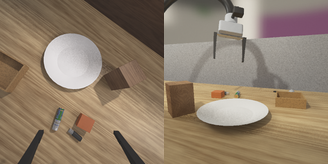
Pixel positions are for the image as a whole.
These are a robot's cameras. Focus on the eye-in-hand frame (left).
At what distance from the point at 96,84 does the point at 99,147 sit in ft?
0.670

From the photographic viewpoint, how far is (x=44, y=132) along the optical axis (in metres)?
0.270

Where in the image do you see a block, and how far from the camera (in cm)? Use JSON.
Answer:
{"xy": [85, 122], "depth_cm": 27.9}

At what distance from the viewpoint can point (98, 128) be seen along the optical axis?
0.311 meters

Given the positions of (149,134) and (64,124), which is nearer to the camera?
(64,124)

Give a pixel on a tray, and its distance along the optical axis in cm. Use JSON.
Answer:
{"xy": [3, 71], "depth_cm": 26.8}

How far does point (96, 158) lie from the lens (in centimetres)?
29.3

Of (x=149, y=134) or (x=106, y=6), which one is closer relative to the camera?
(x=149, y=134)

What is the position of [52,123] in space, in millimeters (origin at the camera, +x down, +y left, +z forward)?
(131, 94, 280)

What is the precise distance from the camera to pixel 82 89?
0.322 m

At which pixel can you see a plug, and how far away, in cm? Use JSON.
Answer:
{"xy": [75, 134], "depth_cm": 27.8}

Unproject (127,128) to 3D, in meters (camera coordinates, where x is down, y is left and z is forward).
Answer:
(0.159, -0.153, 0.334)

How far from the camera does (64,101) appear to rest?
0.985 ft

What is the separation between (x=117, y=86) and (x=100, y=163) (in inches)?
9.63

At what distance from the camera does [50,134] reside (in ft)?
0.897

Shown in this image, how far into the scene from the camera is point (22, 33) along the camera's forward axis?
306 millimetres

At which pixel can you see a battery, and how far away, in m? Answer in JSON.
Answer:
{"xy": [58, 119], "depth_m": 0.269}

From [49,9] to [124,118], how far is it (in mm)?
491

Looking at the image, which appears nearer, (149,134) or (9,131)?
(9,131)

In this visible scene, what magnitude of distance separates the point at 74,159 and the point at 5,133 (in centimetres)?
22.0

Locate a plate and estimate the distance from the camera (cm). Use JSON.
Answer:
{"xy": [72, 61], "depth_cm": 32.7}

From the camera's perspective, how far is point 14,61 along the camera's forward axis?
28.1 cm
